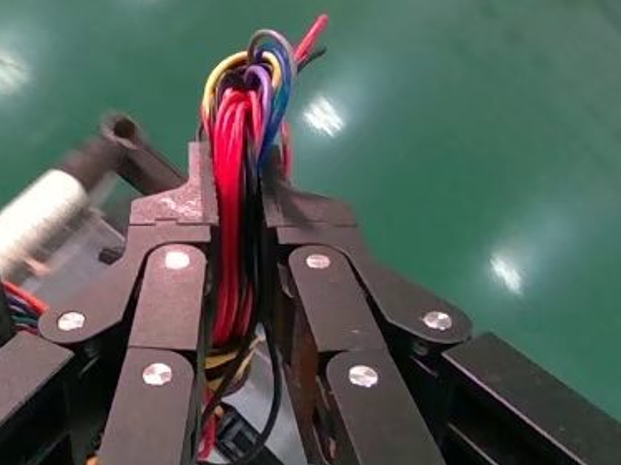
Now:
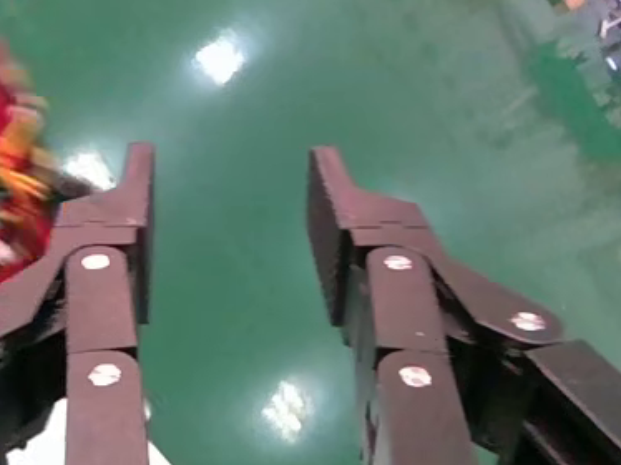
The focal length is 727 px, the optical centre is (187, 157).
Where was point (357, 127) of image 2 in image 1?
[470, 130]
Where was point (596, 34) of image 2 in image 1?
out of view
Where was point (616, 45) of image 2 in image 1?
out of view
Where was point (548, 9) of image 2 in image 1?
out of view
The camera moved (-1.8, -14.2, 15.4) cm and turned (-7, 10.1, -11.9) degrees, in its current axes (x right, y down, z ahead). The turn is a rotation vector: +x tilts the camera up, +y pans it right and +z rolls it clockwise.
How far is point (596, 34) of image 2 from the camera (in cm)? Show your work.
Match in image 1: out of view, so can't triangulate
Depth by eye ≈ 511.2 cm
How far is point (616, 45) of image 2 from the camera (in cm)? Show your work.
Match in image 1: out of view, so can't triangulate
Depth by eye ≈ 533.5 cm
